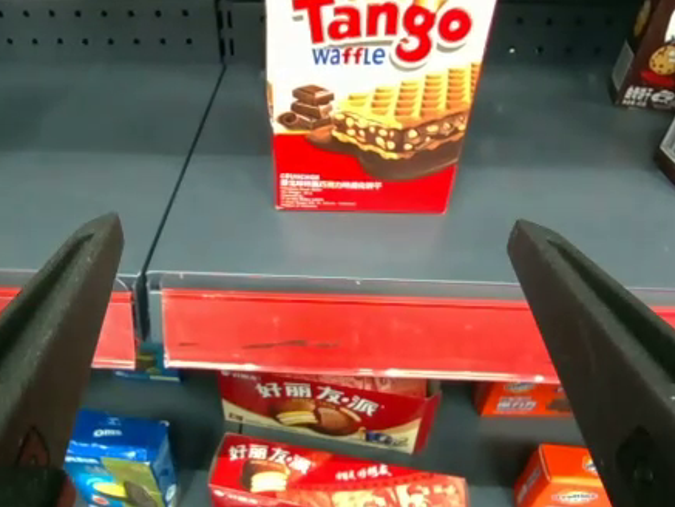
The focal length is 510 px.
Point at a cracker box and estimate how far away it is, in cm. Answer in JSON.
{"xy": [376, 31], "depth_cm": 23.0}
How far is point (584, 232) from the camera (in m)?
0.276
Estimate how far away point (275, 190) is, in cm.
29.1
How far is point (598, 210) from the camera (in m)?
0.291
